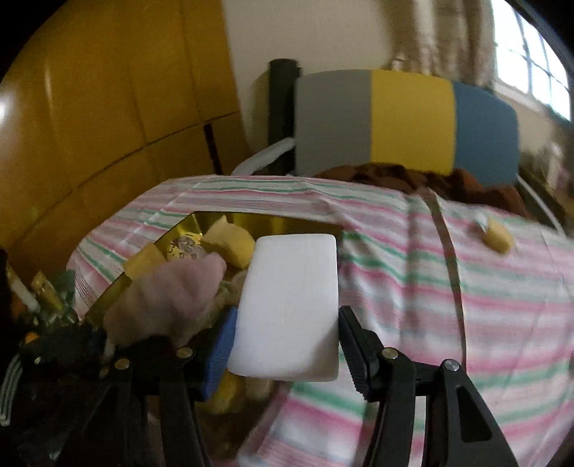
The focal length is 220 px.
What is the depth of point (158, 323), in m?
0.12
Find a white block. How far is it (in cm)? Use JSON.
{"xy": [287, 333], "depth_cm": 10.4}
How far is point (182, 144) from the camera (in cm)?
94.8
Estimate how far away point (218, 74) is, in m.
0.98
